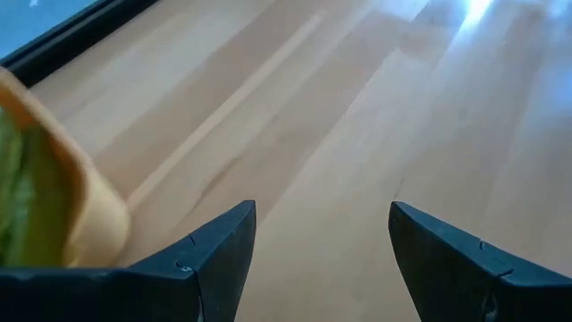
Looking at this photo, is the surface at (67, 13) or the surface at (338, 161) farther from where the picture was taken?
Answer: That would be the surface at (67, 13).
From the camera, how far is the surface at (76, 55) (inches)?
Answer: The depth is 10.8 in.
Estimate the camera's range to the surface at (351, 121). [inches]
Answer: I'd estimate 10.3 in.
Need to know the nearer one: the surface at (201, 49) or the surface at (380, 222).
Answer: Pretty sure it's the surface at (380, 222).
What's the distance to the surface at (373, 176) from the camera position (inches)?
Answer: Roughly 9.5 in.
